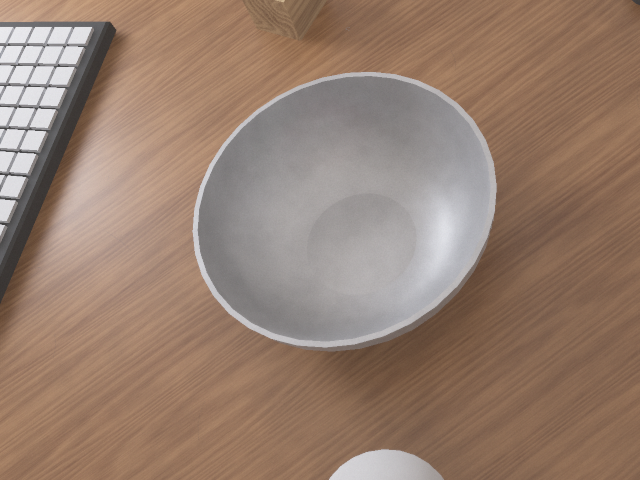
* **measured distance point (304, 363) to the bowl at (345, 211):** 97 millimeters
* **point (364, 190) → point (45, 99) length:** 260 millimeters
* **farther one between point (304, 363) and point (297, 74):** Point (297, 74)
* **depth at point (103, 414):** 476 millimeters
* **spatial distance point (258, 136) to point (297, 74):** 92 millimeters
